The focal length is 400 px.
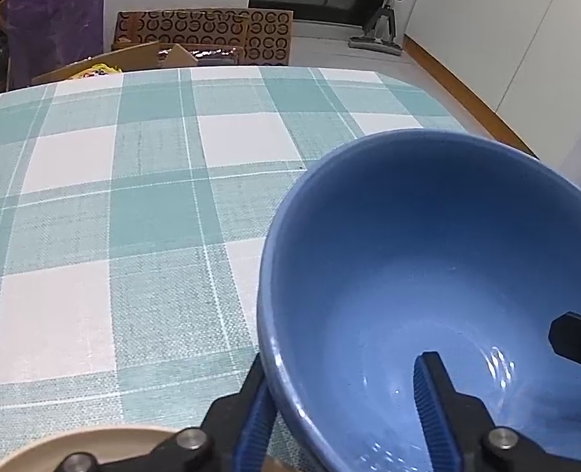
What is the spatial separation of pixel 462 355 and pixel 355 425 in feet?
0.232

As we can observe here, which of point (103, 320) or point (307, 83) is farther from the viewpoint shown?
point (307, 83)

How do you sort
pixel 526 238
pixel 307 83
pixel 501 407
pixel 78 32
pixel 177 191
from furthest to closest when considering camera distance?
pixel 78 32 → pixel 307 83 → pixel 177 191 → pixel 526 238 → pixel 501 407

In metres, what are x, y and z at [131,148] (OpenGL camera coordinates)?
(-0.130, 0.071, -0.300)

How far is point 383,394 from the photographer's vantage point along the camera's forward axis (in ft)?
0.510

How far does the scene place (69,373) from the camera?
0.174 m

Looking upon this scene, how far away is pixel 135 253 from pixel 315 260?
5.35 inches

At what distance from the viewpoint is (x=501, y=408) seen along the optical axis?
0.508ft

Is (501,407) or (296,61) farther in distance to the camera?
(296,61)

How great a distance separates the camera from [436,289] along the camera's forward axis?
18.7 centimetres

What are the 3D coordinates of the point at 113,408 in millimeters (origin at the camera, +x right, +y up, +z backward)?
(-90, -81, -168)

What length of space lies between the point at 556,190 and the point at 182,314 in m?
0.204

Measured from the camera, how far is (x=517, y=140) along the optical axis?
4.096ft

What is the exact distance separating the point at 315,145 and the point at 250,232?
120mm

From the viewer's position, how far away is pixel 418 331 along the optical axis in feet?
0.583

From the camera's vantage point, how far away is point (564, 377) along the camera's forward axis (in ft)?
0.482

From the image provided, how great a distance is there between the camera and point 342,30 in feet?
5.740

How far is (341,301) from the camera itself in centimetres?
16.3

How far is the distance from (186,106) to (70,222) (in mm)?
164

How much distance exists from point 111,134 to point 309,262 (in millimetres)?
253

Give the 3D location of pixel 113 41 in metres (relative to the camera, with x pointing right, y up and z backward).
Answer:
(-0.488, 0.518, -0.897)

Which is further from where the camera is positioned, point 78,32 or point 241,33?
point 241,33

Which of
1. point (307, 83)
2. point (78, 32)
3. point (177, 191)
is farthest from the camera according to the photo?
point (78, 32)
